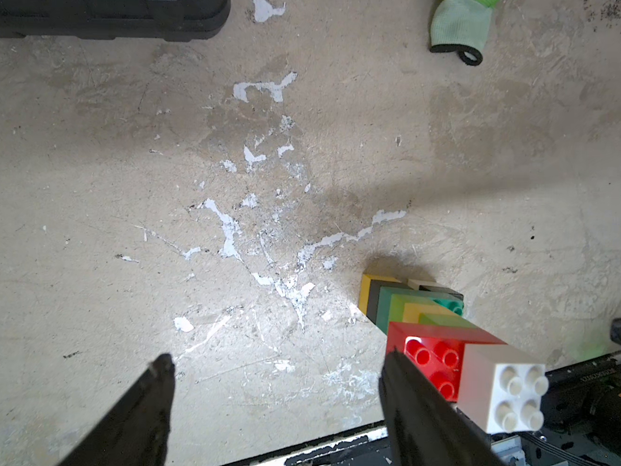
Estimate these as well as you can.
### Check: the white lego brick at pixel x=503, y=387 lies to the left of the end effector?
no

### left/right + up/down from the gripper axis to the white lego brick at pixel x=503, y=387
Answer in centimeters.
10 cm to the right; 6 cm down

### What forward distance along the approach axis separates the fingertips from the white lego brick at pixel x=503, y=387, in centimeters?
3 cm

